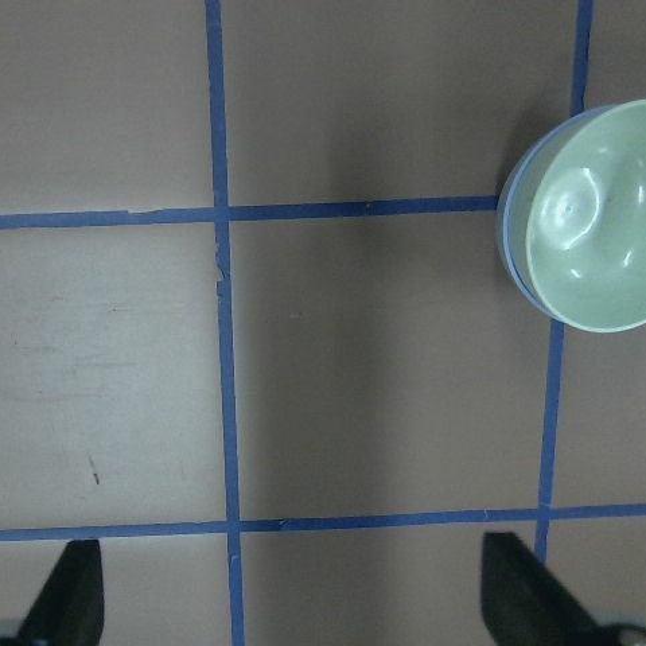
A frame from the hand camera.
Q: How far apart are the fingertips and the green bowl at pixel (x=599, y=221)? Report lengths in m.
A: 0.375 m
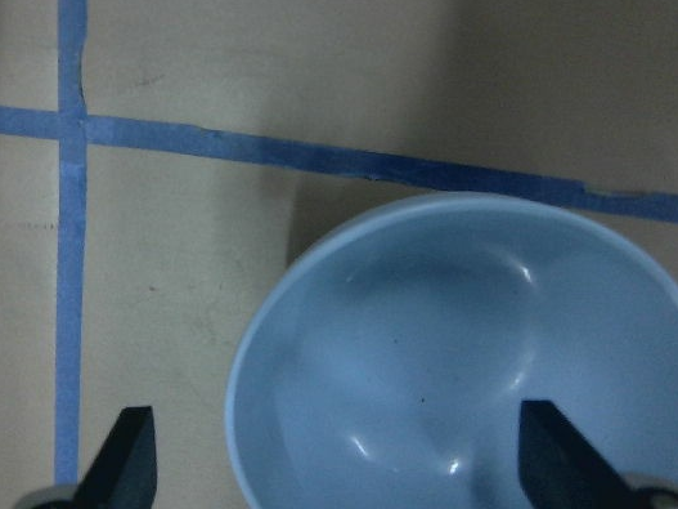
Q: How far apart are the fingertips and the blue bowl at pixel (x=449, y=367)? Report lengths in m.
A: 0.068 m
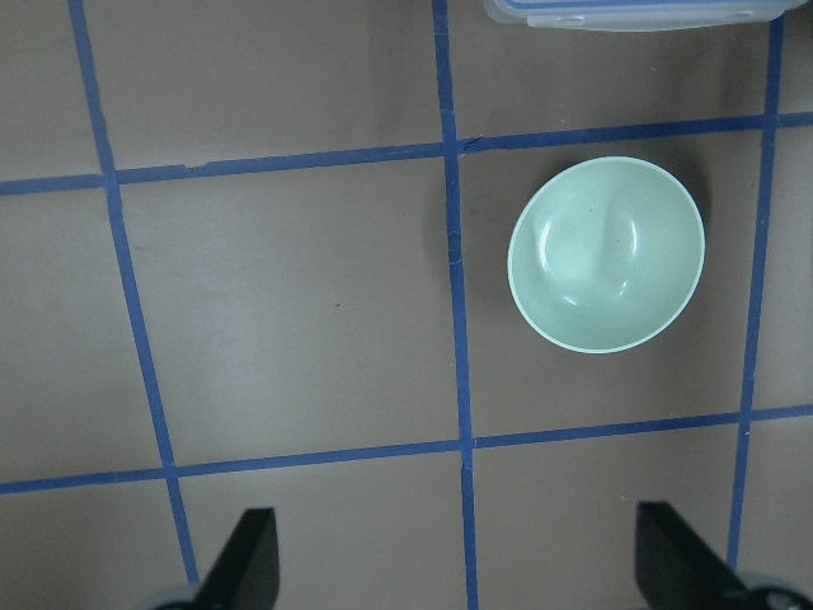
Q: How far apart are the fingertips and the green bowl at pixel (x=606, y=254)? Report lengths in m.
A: 0.334 m
